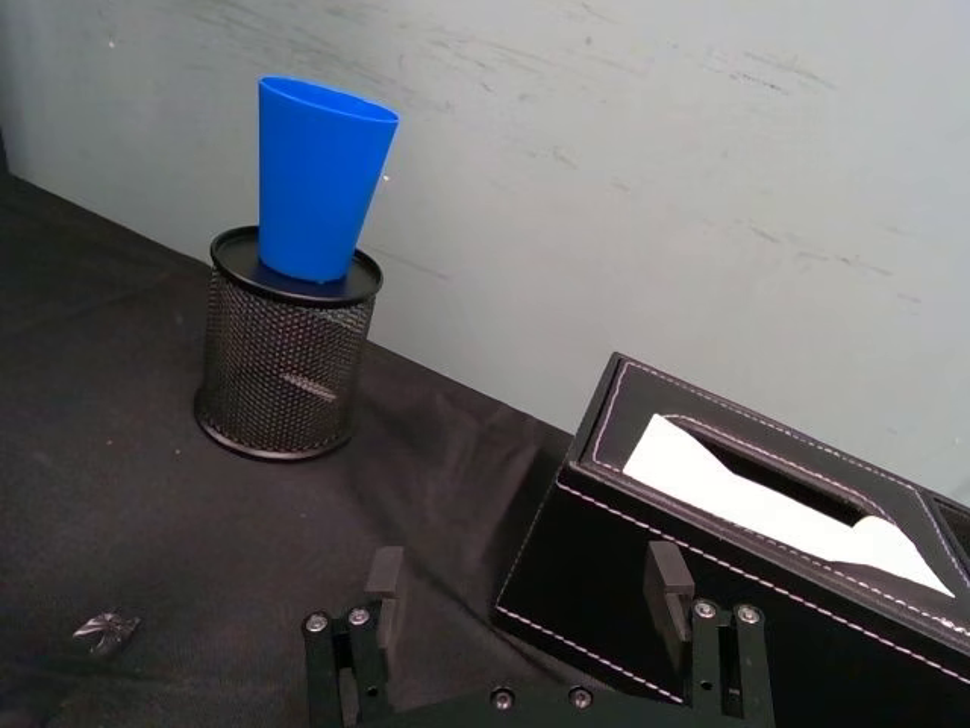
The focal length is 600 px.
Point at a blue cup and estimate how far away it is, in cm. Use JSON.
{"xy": [325, 137], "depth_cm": 24.7}
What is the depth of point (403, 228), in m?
0.733
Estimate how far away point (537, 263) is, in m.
0.699
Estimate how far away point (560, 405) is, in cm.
76.5
